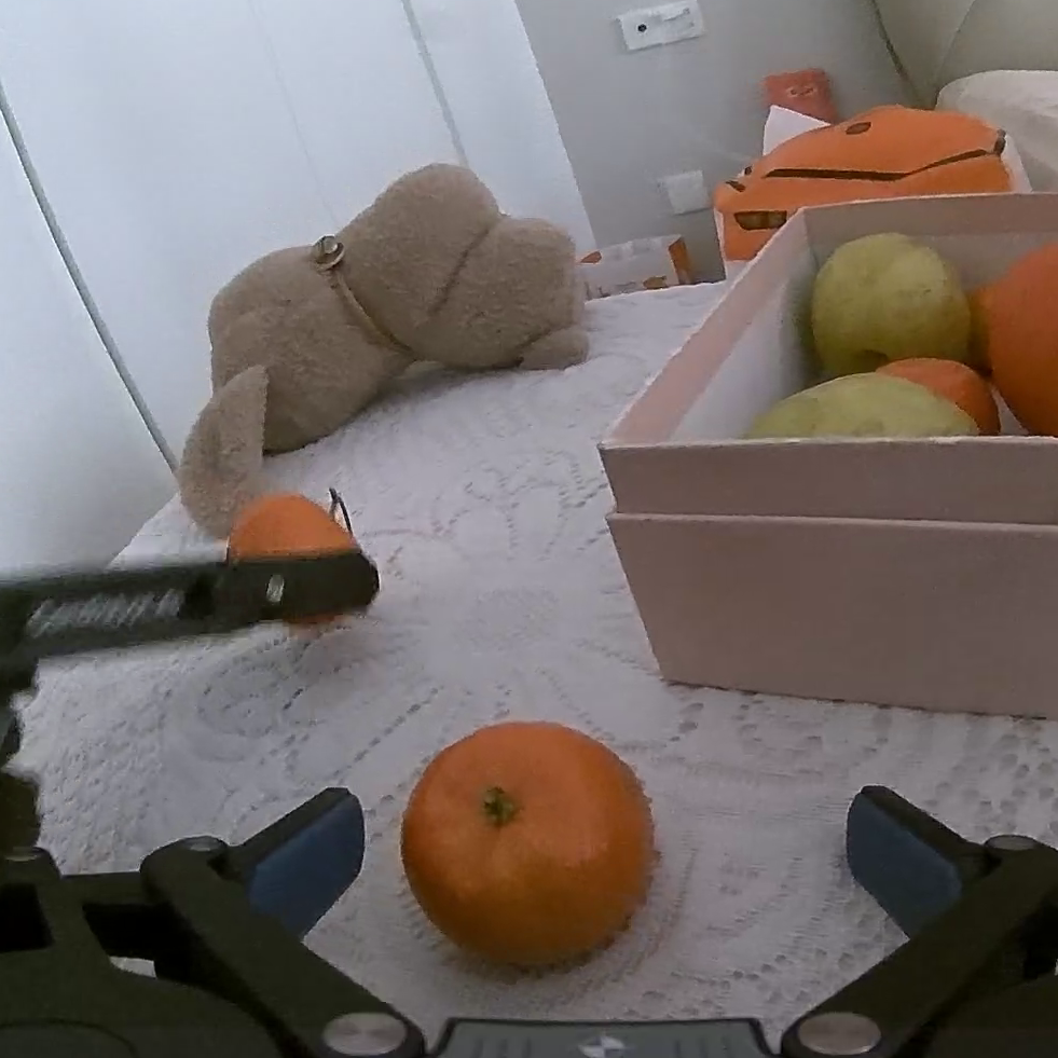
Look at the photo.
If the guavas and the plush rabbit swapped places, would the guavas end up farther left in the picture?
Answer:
yes
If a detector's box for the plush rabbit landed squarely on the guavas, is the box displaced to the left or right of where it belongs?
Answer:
right
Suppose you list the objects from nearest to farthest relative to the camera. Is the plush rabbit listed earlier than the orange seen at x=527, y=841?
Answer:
no
